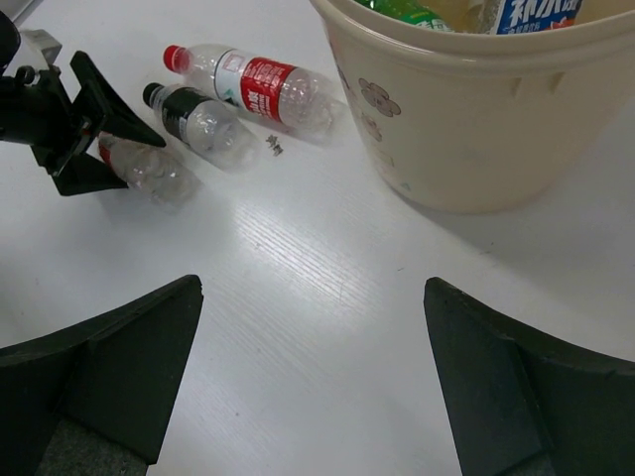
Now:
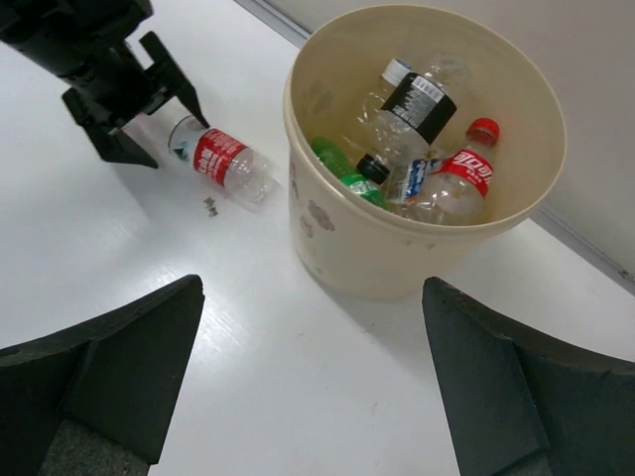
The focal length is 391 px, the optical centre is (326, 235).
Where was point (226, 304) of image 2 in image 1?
[309, 249]
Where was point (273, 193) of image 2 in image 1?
[342, 117]
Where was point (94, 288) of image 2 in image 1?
[177, 255]
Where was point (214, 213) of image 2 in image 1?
[280, 151]
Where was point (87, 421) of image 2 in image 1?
on the gripper
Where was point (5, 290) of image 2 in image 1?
[104, 270]
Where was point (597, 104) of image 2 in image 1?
out of view
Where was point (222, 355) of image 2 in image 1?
[314, 305]
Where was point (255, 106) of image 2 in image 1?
[304, 23]
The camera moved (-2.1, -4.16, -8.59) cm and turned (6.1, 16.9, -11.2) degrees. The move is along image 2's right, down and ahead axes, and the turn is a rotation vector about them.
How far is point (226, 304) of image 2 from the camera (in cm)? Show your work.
In image 1: (309, 249)
Lens distortion: small
With the camera's turn undone = (309, 249) rotated by (-6.1, -16.9, 11.2) degrees = (181, 277)
Shift in x = 181 - 226 = -45 px
Pixels from centre = 181 - 326 = -145 px
Depth = (focal length * move right - pixels from centre * move ahead) / shift = (391 * (-2.1) - (-145) * (-8.59)) / (-45) = (-821.1 - 1245.55) / (-45) = -2066.65 / (-45) = 45.9 cm
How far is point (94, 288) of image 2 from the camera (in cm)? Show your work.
In image 1: (177, 255)
Lens distortion: small
With the camera's turn undone = (177, 255) rotated by (-6.1, -16.9, 11.2) degrees = (16, 257)
Shift in x = 16 - 94 = -78 px
Pixels from centre = 16 - 326 = -310 px
Depth = (focal length * move right - pixels from centre * move ahead) / shift = (391 * (-2.1) - (-310) * (-8.59)) / (-78) = (-821.1 - 2662.9) / (-78) = -3484 / (-78) = 44.7 cm
